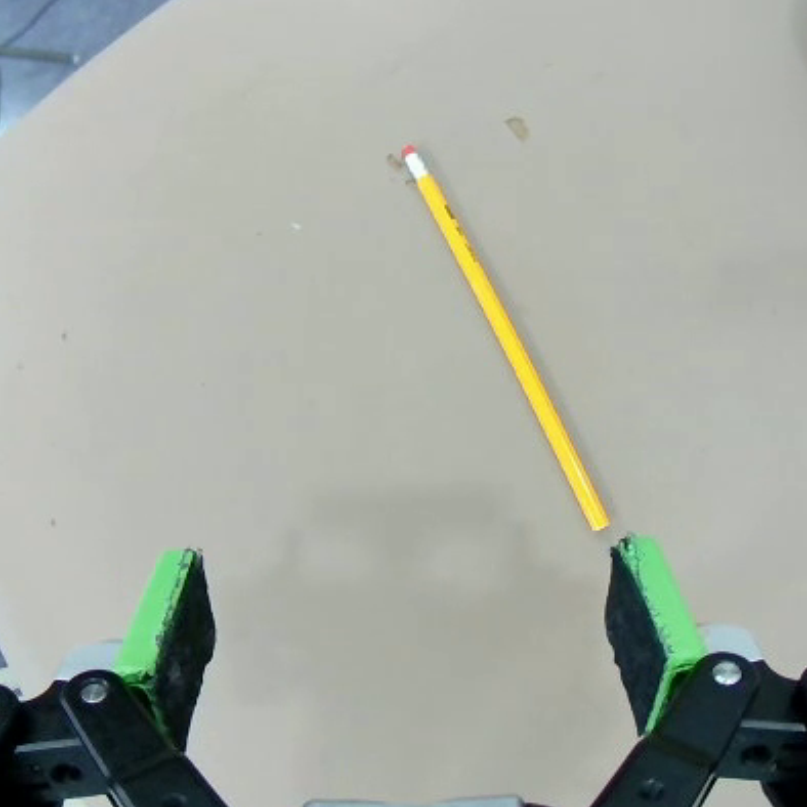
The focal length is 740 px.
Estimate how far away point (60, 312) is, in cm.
36.6
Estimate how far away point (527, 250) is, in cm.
31.4
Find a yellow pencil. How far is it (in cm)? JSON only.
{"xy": [429, 185], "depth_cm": 32.1}
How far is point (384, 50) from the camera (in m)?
0.343
